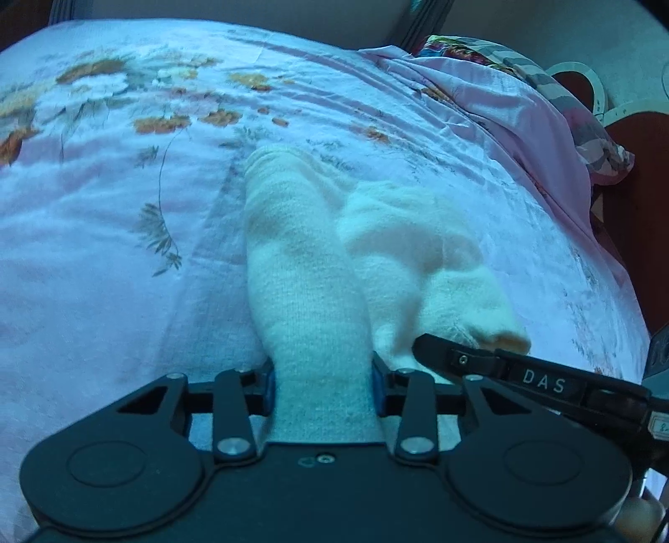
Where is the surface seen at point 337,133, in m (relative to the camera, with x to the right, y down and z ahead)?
(0.013, -0.181, 0.347)

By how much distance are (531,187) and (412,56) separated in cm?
52.9

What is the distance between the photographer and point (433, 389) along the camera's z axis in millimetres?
85

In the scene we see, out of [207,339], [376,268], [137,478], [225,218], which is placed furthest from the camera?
[225,218]

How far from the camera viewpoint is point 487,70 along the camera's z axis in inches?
22.89

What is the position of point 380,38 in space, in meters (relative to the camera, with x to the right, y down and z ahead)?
(0.301, -1.363, 1.318)

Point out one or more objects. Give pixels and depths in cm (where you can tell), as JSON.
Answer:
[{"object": "white sock", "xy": [301, 267]}, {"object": "bed sheet", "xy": [125, 208], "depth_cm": 17.6}, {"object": "patterned pillow", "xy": [543, 84], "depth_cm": 57.8}]

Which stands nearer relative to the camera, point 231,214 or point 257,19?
point 231,214

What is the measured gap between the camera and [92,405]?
4.19 inches

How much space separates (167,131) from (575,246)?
0.766m

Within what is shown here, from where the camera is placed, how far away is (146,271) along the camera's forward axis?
0.159 m

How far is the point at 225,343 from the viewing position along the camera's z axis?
0.509 ft

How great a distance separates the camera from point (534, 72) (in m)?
0.599

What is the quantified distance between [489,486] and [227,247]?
18.6cm

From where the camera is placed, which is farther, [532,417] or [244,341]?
[244,341]

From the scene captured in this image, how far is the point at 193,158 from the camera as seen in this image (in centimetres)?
22.9

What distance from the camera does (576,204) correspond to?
1.892ft

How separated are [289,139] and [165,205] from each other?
0.165 m
